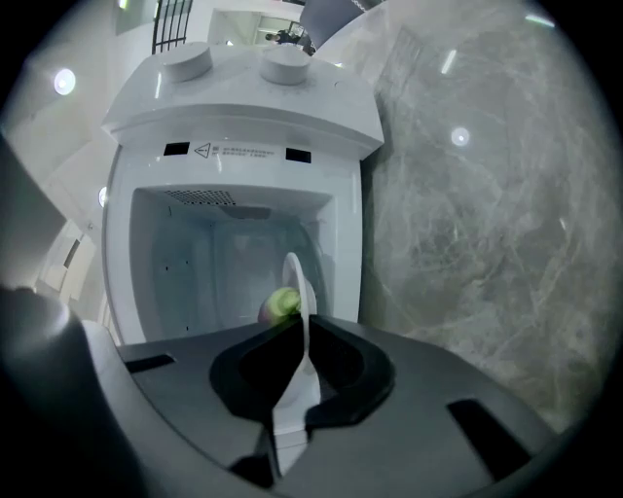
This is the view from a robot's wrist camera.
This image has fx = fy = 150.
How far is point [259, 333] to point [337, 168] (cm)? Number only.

14.9

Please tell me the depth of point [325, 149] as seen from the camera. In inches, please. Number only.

4.9

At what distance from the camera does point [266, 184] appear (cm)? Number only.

11.3

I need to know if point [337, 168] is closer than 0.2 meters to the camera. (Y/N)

Y

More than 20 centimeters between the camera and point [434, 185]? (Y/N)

N

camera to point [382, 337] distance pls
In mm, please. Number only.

66

